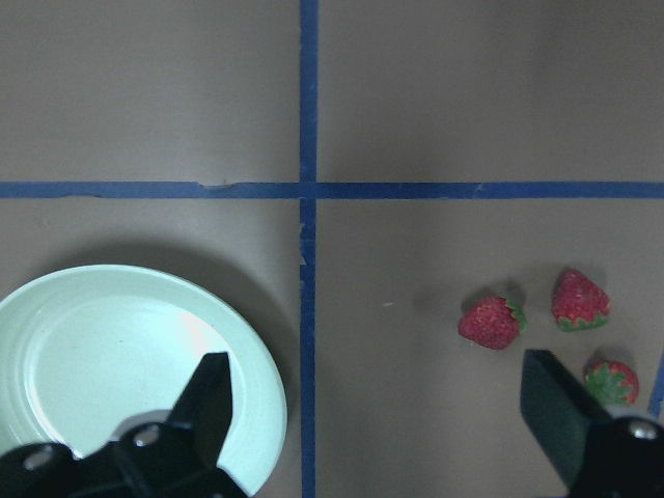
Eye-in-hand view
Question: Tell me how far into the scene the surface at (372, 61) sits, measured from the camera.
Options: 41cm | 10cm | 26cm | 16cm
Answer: 26cm

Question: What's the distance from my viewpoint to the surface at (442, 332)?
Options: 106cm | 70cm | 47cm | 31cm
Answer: 31cm

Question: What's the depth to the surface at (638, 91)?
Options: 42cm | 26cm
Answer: 26cm

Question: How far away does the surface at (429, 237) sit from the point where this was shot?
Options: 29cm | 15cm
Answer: 29cm

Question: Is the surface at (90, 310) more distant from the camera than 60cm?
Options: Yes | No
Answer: No

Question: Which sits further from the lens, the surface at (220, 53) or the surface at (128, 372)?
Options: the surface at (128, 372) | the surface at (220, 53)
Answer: the surface at (128, 372)

